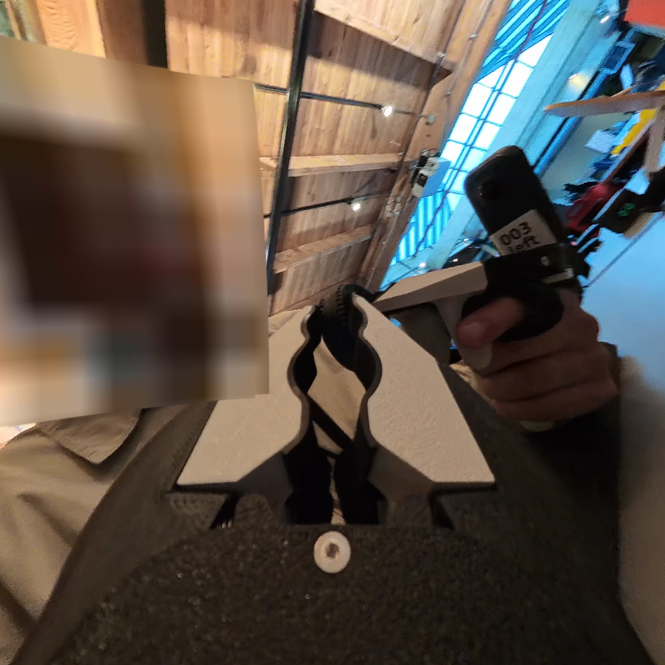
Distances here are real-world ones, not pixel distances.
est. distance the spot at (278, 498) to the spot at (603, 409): 262mm
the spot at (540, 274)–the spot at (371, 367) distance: 135mm
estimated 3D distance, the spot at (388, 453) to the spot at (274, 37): 3509mm
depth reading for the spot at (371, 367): 100mm
